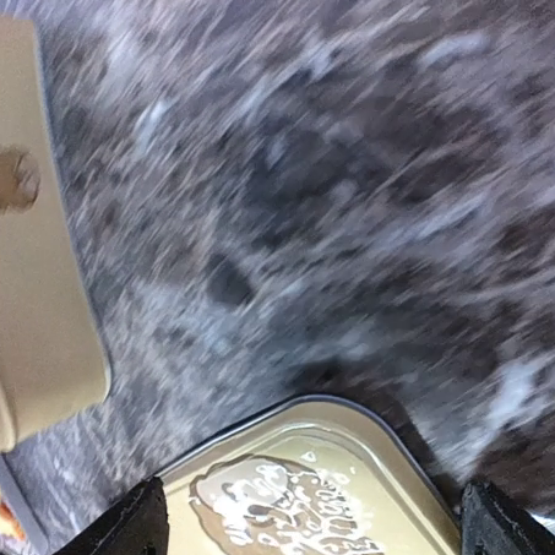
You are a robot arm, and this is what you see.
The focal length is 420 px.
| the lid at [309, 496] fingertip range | 0.01 m |
